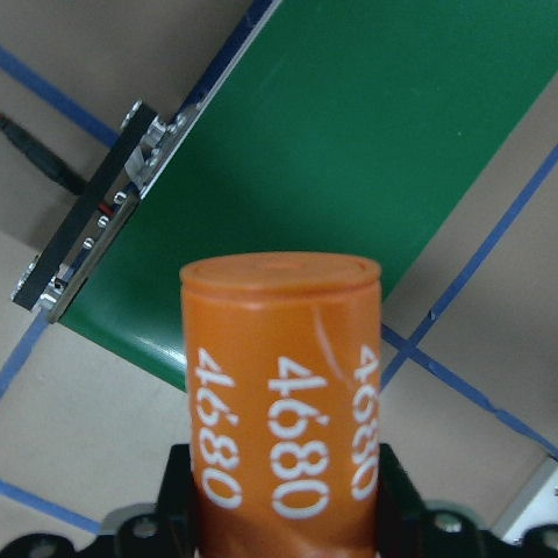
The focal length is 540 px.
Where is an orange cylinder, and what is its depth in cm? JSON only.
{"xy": [279, 396], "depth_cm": 11.2}
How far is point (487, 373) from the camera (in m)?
0.416
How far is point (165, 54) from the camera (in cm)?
31.9
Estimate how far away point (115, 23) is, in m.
0.310
